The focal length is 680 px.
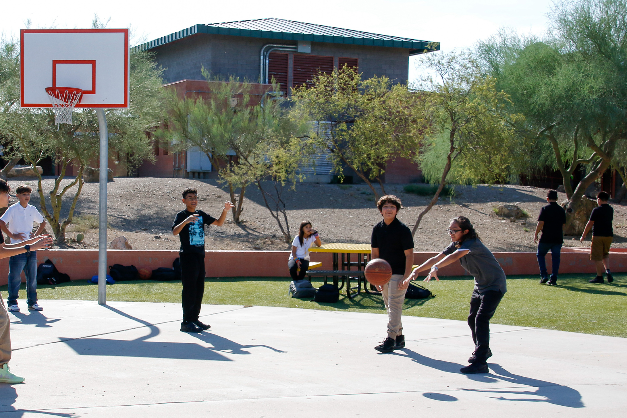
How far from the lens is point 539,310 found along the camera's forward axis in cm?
1041

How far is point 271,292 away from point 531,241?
1399 centimetres

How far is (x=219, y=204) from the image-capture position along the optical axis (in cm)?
2505

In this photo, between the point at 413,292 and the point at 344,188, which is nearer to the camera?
the point at 413,292

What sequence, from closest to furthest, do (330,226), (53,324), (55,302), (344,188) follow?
(53,324) < (55,302) < (330,226) < (344,188)

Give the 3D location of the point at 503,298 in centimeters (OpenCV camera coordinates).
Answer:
(312, 148, 1148)

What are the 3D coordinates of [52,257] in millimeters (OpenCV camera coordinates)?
(-5015, 937, 12847)

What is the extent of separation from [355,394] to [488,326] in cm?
171

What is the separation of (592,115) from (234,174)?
10.9 m

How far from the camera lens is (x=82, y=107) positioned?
34.5ft

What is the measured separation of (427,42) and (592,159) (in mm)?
13804

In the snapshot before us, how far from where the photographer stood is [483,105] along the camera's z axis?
15.9 meters

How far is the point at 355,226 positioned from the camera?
23153 mm

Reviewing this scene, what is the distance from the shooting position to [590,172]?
23067mm

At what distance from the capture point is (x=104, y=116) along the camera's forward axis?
10419 millimetres

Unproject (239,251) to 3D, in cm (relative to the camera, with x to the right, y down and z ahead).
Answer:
(-169, 97, 1564)

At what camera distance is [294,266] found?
1151 cm

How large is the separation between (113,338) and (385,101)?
1061cm

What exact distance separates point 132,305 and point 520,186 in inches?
1060

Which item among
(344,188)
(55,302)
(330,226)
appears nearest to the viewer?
(55,302)

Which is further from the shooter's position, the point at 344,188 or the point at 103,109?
the point at 344,188

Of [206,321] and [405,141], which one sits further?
[405,141]

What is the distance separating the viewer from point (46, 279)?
1227cm
